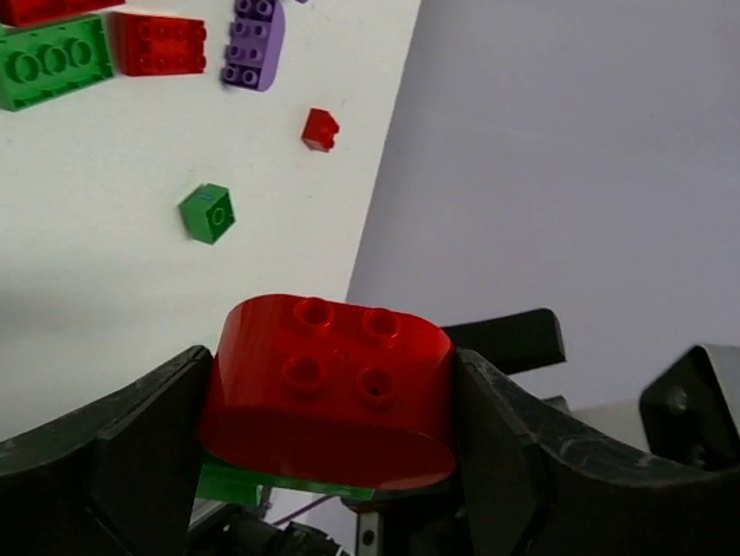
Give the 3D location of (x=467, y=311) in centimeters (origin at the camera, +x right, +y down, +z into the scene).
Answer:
(14.1, 4.8, 79.0)

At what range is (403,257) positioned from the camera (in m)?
0.815

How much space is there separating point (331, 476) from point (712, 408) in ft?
0.379

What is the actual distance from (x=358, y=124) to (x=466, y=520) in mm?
535

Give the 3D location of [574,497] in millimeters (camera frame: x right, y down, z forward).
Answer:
(24, 25, 62)

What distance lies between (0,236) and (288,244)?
1.050 feet

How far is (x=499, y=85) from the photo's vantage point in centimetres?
76.6

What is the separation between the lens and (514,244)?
767 mm

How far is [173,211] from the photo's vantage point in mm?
390

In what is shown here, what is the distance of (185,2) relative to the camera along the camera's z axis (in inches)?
13.55

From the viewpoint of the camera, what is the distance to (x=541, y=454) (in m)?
0.077

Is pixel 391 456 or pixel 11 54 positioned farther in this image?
pixel 11 54

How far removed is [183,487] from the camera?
116mm

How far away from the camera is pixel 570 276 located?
746 mm

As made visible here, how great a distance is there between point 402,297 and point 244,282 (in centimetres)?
35.1

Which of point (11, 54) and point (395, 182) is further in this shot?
point (395, 182)

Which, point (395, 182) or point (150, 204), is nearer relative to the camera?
point (150, 204)
